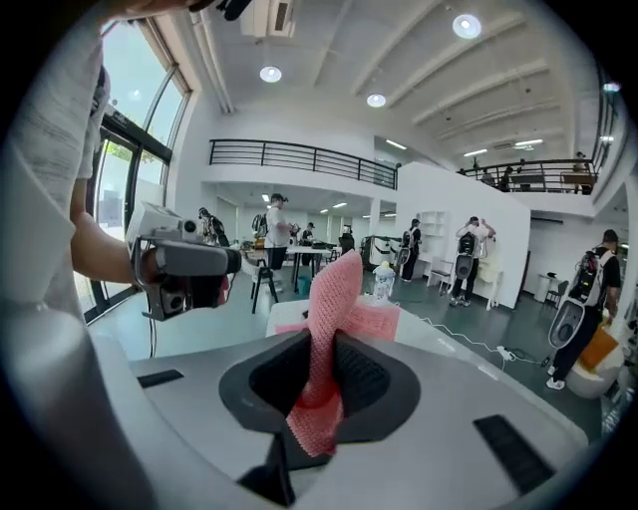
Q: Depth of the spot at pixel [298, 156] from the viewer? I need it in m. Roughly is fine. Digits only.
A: 3.8
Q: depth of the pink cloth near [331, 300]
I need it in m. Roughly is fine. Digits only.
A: 0.1
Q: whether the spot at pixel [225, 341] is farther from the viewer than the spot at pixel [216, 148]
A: no
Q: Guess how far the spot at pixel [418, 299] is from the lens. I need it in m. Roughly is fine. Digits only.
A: 2.5
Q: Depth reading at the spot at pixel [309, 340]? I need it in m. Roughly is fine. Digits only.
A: 0.1
